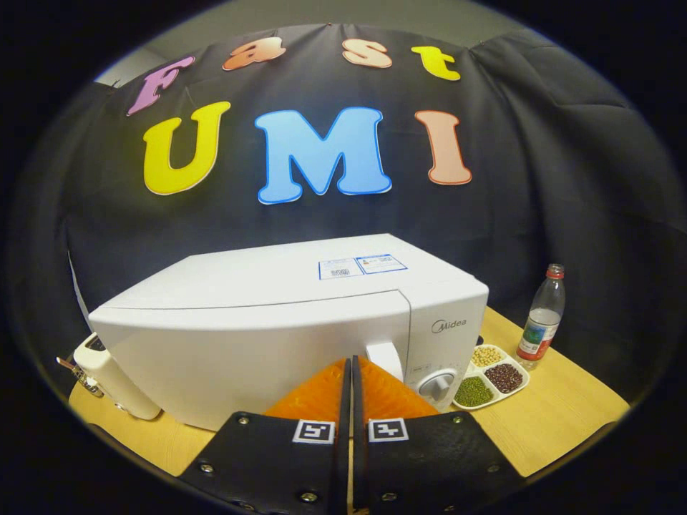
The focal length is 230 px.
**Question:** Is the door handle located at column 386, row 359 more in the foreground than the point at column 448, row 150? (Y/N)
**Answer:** Y

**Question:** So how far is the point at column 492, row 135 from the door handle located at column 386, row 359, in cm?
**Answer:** 80.9cm

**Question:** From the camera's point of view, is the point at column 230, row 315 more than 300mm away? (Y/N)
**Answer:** N

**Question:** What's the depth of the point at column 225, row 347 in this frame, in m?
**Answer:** 0.136m

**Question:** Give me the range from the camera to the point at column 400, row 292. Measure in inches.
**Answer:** 6.3in

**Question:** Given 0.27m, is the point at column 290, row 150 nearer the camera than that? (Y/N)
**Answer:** N

